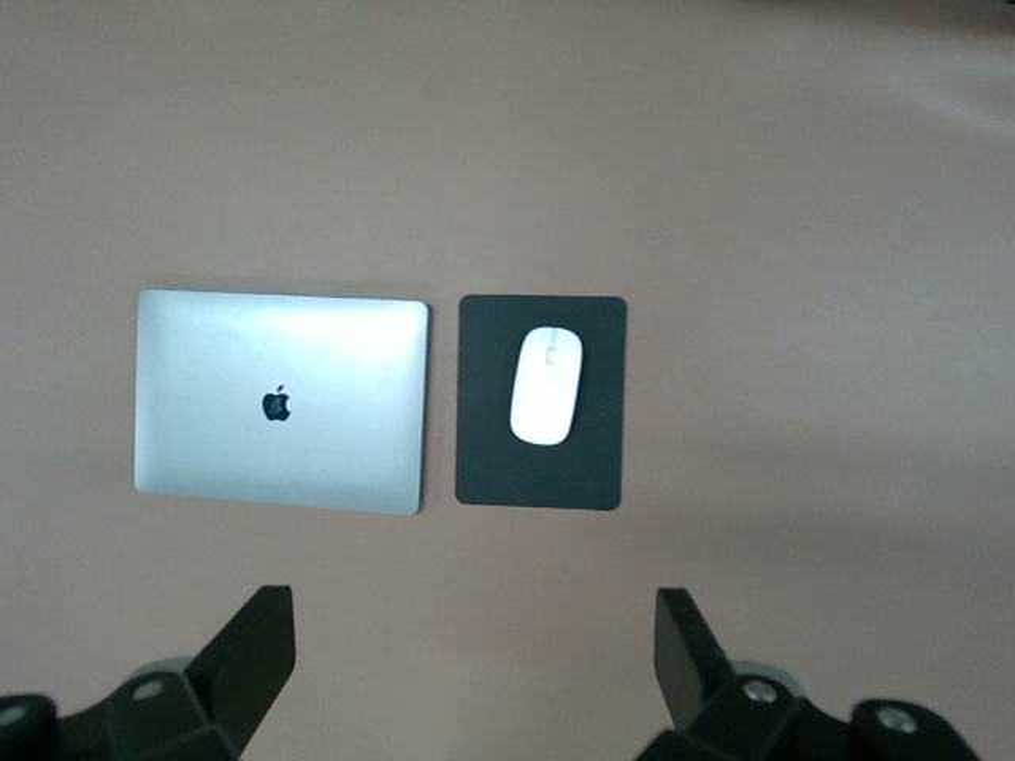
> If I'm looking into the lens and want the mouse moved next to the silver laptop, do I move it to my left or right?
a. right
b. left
a.
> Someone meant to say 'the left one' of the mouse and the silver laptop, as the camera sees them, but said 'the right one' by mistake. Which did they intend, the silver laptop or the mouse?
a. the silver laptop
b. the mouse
a.
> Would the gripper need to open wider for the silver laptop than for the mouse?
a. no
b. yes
b.
